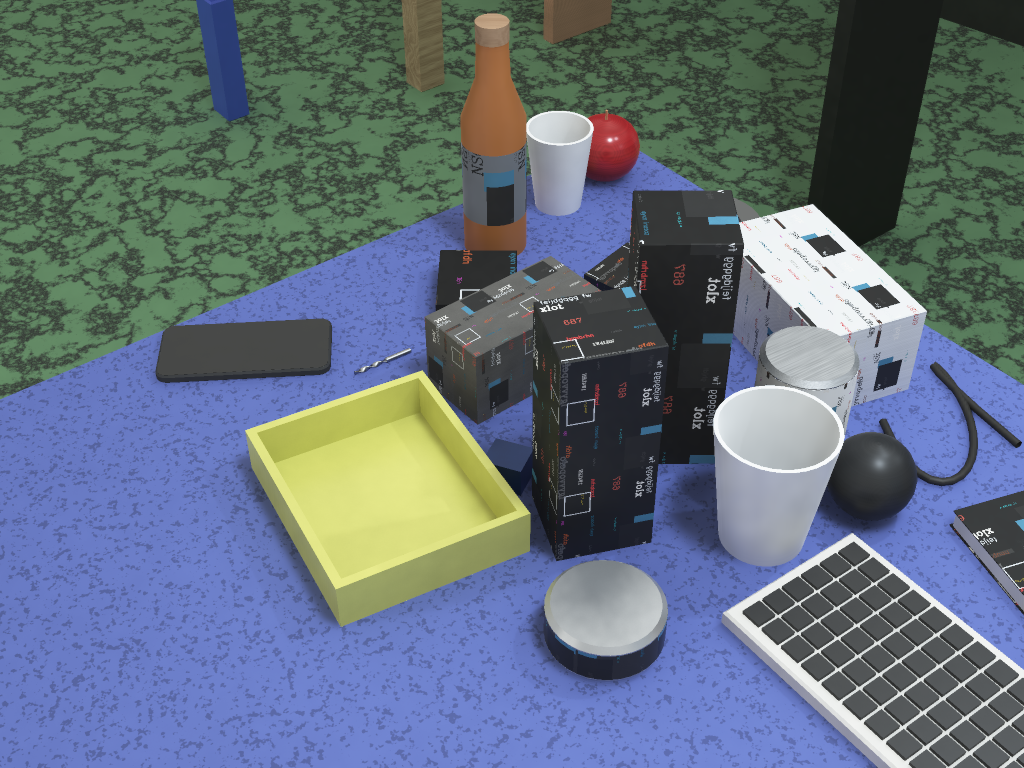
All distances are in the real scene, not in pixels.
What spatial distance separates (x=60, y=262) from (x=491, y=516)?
191.7 cm

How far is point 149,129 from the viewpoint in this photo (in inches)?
122.30

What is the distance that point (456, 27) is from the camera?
11.441 ft

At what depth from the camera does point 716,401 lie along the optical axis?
3.440 ft

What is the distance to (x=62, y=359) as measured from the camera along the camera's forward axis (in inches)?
97.81

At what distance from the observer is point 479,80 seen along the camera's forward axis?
47.32 inches

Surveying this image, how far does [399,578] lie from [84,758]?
9.36 inches

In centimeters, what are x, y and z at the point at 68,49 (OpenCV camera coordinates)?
(-110.3, -83.2, 340.6)

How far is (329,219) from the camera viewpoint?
2825 mm

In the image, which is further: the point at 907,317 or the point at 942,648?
the point at 907,317

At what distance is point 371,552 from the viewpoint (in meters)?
1.018

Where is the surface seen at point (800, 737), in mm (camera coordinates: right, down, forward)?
(189, 231, 896)

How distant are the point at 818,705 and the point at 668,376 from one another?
0.266 meters

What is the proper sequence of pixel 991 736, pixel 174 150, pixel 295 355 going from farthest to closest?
1. pixel 174 150
2. pixel 295 355
3. pixel 991 736

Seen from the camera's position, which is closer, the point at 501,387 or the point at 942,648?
the point at 942,648

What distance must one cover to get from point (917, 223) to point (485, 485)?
1995 mm

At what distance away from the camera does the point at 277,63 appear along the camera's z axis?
10.973ft
